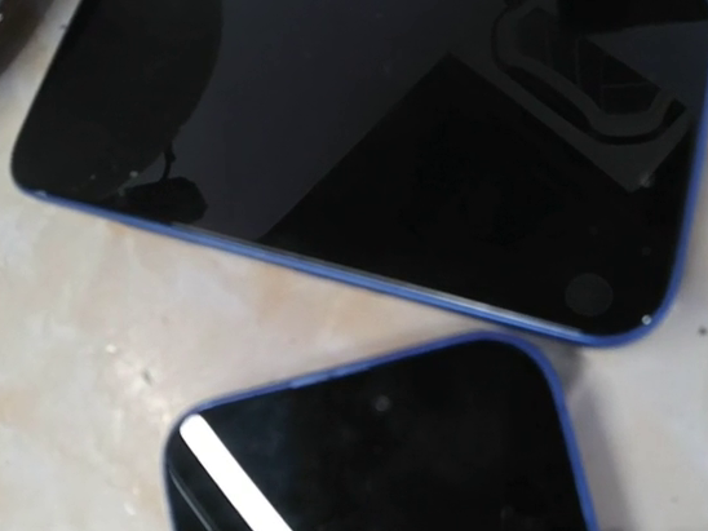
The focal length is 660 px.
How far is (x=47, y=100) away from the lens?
0.486ft

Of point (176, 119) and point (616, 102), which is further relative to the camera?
point (176, 119)

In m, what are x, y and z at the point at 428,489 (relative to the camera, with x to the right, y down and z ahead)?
(0.012, 0.035, 0.100)

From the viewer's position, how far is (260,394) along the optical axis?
0.11 m

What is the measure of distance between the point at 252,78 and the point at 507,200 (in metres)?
0.06

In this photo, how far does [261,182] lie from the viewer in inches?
4.81

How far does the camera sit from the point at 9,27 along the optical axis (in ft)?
0.54

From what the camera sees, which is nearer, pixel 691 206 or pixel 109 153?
pixel 691 206

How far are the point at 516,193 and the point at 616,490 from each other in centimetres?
5.1

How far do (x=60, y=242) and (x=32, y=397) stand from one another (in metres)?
0.04

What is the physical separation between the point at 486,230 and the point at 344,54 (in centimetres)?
4.5

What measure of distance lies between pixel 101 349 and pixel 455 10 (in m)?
0.10

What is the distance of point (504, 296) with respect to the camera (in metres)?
0.10

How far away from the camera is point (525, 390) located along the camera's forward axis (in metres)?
0.10

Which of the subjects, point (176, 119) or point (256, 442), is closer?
point (256, 442)

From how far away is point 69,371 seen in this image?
5.34 inches

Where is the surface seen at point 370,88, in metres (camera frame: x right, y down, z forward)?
(0.003, -0.033, 0.119)

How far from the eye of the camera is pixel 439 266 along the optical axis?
0.11 metres

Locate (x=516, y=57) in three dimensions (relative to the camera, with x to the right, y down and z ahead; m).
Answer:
(0.029, -0.037, 0.111)

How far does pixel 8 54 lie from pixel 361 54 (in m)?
0.11

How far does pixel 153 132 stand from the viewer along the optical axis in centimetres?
13.4
